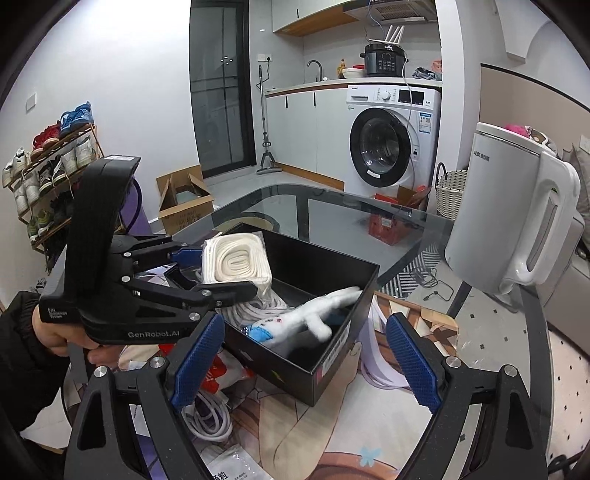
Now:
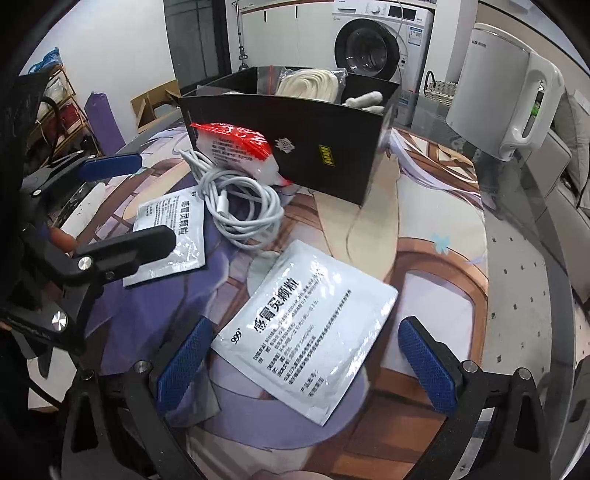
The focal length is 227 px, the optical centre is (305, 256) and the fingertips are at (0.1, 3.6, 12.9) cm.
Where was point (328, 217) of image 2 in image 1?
[267, 425]
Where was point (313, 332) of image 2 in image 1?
out of view
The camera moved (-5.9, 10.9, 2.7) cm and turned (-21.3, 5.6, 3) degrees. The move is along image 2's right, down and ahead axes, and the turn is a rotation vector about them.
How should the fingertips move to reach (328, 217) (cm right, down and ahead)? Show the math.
In image 1: (267, 425)
Lens distortion: too large to triangulate
Estimated depth ≈ 15.9 cm
Right of the camera = (x - centre x) · depth / focal length = (328 - 305) · 15.9 / 227 = 1.6 cm
Down from the camera = (y - centre y) · depth / focal length = (217 - 256) · 15.9 / 227 = -2.7 cm
Offset = (right, down, depth) - fingertips = (1.6, -2.7, 15.9) - (0.1, 3.6, 12.9) = (1.5, -6.3, 3.0) cm
Is that point where the fingertips would close? no
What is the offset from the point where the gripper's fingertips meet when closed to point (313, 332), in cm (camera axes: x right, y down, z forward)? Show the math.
In image 1: out of view, so can't triangulate
Estimated depth ≈ 11.1 cm
Right of the camera ≈ 0.4 cm
Down from the camera ≈ 3.9 cm
Offset = (right, down, depth) - fingertips = (0.4, 3.9, 11.1) - (0.1, 3.6, 12.9) = (0.3, 0.3, -1.8) cm
Is that point where the fingertips would close? yes
